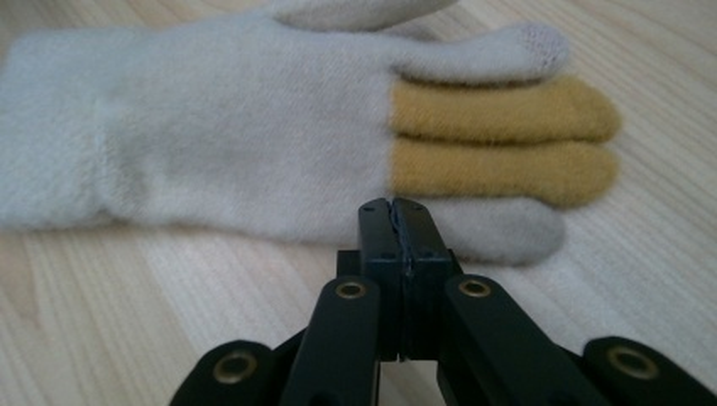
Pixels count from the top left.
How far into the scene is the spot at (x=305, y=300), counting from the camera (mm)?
112 mm.
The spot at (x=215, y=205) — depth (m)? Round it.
0.11 m.
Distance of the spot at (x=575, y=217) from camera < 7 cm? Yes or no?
No.
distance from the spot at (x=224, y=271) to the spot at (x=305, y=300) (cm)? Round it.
3 cm.
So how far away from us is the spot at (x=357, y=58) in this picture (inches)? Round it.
4 in.
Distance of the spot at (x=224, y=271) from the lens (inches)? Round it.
5 in.
